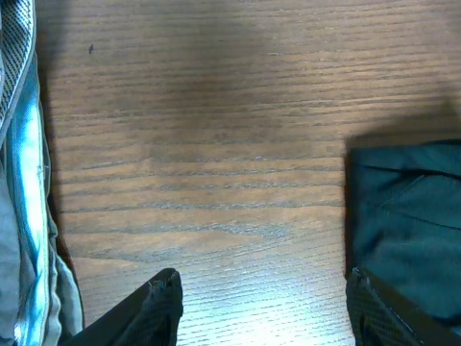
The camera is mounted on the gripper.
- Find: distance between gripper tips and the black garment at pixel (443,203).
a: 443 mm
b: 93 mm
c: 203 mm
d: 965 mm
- c: 203 mm
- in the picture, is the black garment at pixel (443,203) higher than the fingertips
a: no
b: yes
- b: yes
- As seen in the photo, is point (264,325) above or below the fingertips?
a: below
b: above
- a: below
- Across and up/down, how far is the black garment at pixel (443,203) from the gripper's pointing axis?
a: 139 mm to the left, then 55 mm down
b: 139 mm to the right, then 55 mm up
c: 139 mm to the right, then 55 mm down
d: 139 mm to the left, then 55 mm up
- c: 139 mm to the right, then 55 mm down
